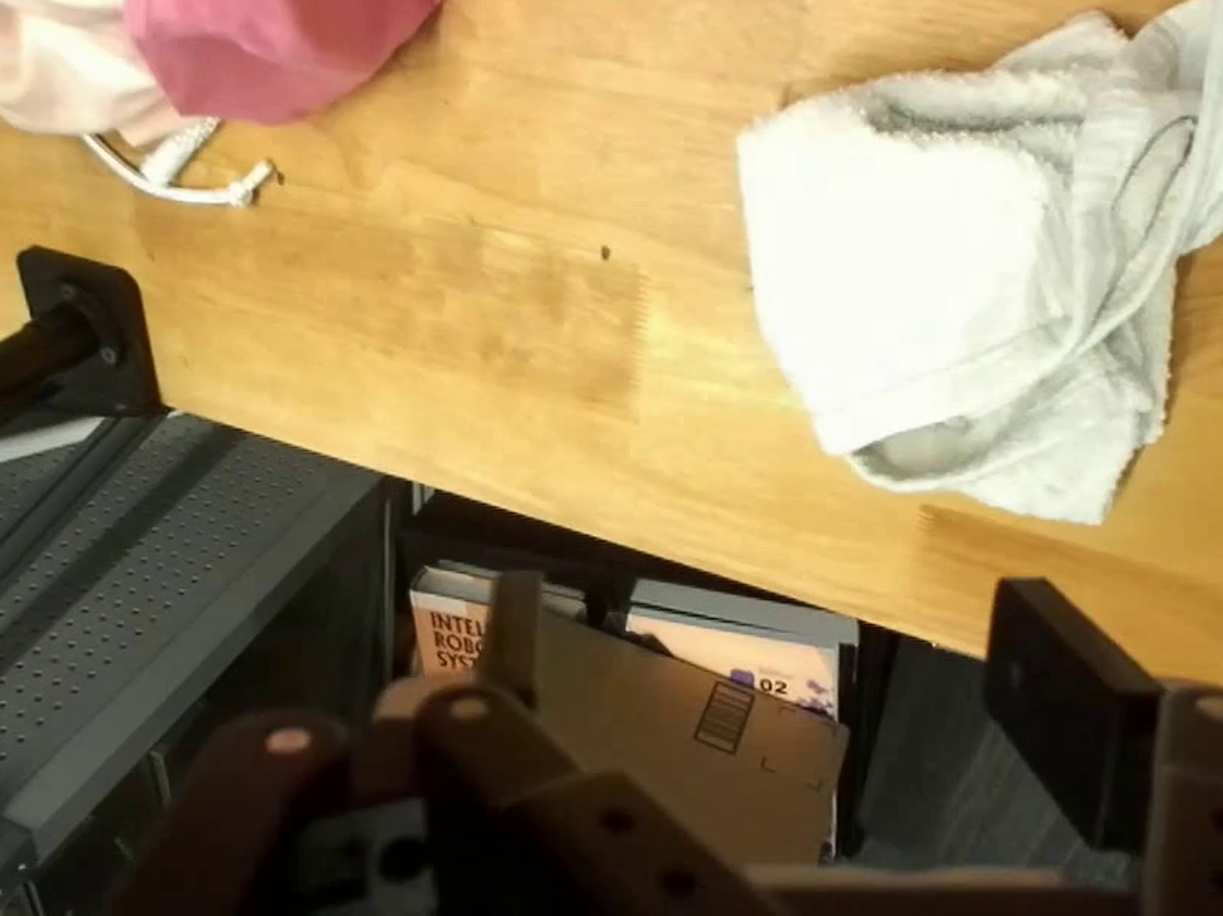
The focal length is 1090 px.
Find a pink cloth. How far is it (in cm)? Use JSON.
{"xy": [270, 18], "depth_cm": 35.3}
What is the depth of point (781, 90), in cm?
39.7
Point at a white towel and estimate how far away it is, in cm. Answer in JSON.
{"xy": [977, 204], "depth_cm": 33.0}
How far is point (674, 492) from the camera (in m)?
0.517
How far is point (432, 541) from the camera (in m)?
1.152
